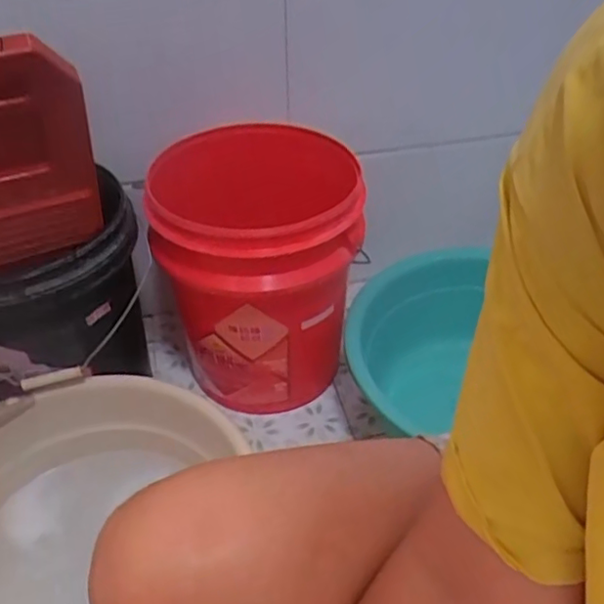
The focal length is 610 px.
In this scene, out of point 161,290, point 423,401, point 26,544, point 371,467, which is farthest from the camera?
point 161,290

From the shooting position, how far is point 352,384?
106.8 centimetres

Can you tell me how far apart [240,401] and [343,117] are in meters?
0.529

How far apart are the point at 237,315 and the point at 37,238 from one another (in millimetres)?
275

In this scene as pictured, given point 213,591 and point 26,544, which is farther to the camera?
point 26,544

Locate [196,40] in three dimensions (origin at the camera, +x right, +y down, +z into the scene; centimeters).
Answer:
(-11.2, -28.0, 65.2)

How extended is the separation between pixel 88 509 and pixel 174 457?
0.445ft

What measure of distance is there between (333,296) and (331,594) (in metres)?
0.586

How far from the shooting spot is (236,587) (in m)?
0.329

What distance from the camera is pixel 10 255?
71.3 centimetres

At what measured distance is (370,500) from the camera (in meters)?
0.362

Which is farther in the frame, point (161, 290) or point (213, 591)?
point (161, 290)

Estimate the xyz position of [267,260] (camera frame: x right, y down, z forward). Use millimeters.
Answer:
(-45, -53, 782)

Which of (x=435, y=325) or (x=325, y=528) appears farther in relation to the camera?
(x=435, y=325)

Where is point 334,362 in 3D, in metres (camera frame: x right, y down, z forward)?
(0.057, 0.105, 1.066)

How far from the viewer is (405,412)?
3.275 feet

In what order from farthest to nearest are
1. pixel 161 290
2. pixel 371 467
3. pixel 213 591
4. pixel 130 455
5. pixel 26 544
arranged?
1. pixel 161 290
2. pixel 130 455
3. pixel 26 544
4. pixel 371 467
5. pixel 213 591

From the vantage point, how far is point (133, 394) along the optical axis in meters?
0.872

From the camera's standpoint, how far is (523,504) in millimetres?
268

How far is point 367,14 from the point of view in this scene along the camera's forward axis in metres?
1.000

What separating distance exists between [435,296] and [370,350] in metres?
0.160

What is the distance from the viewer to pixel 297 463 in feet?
1.271

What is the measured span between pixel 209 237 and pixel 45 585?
1.547 feet
